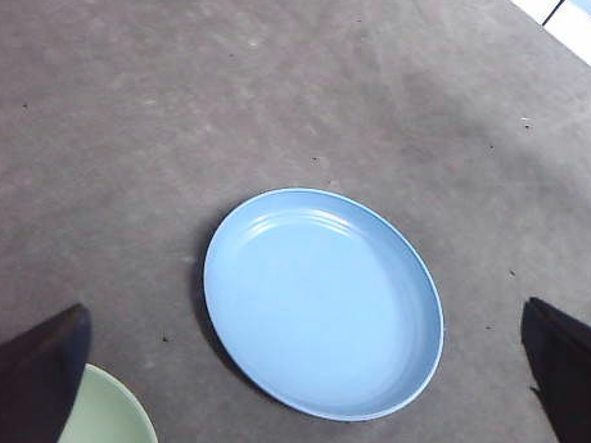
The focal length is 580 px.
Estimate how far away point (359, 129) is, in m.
0.645
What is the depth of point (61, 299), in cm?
40.5
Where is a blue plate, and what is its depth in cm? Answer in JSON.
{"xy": [323, 299], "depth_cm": 47.4}
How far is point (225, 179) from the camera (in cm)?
53.0
